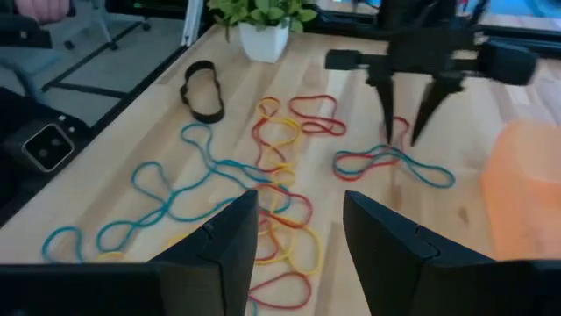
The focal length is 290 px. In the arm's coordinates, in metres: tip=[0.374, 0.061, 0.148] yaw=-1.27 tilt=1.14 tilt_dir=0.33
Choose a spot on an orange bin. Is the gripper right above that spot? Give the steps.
Orange bin: at (536, 141)
Going straight down, the gripper lands: below the image
Gap right in the image ≈ 0.243 m
Gap up in the image ≈ 0.148 m
Image right, in the arm's axes = (cos(yaw), sin(yaw)) = (cos(-1.27), sin(-1.27)) = (0.296, -0.955)
Image up, in the arm's axes = (-sin(yaw), cos(yaw)) = (0.955, 0.296)
Move = gap right × image right + gap up × image up = 0.243 × (0.296, -0.955) + 0.148 × (0.955, 0.296) = (0.213, -0.188) m
New position = tip + move = (0.374, 0.061) + (0.213, -0.188) = (0.587, -0.127) m
Distance to move = √(0.213² + (-0.188)²) = 0.284 m
Lined up (within 0.02 m)? 0.284 ≥ 0.02, so no
